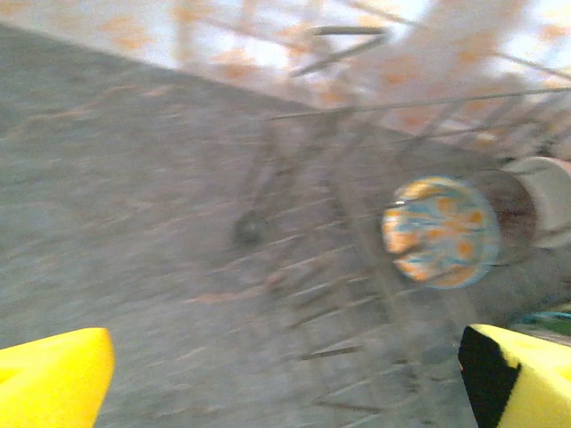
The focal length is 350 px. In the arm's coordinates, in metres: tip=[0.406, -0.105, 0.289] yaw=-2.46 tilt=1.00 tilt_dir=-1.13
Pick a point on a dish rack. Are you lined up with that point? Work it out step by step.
Dish rack: pixel (373, 334)
Where the gripper would land if lowered vertically: (187, 388)
Error right in the picture: about 0.200 m
Error up in the picture: about 0.058 m
Picture right, in the arm's axes = (cos(yaw), sin(yaw)) = (cos(-2.46), sin(-2.46)) = (-0.777, -0.630)
Picture up, in the arm's axes = (-sin(yaw), cos(yaw)) = (0.630, -0.777)
Move = error right * picture right + error up * picture up = 0.200 * (-0.777, -0.630) + 0.058 * (0.630, -0.777) = (-0.119, -0.171) m
Target = tip + move = (0.406, -0.105) + (-0.119, -0.171) = (0.287, -0.276) m
Distance to move = sqrt((-0.119)^2 + (-0.171)^2) = 0.208 m
Lined up (within 0.02 m)? 0.208 >= 0.02, so no
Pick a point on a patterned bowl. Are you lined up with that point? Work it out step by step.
Patterned bowl: pixel (441, 231)
Where the gripper would land if lowered vertically: (187, 388)
Error right in the picture: about 0.258 m
Error up in the picture: about 0.163 m
Picture right, in the arm's axes = (cos(yaw), sin(yaw)) = (cos(-2.46), sin(-2.46)) = (-0.777, -0.630)
Picture up, in the arm's axes = (-sin(yaw), cos(yaw)) = (0.630, -0.777)
Move = error right * picture right + error up * picture up = 0.258 * (-0.777, -0.630) + 0.163 * (0.630, -0.777) = (-0.098, -0.289) m
Target = tip + move = (0.406, -0.105) + (-0.098, -0.289) = (0.308, -0.394) m
Distance to move = sqrt((-0.098)^2 + (-0.289)^2) = 0.305 m
Lined up (within 0.02 m)? 0.305 >= 0.02, so no
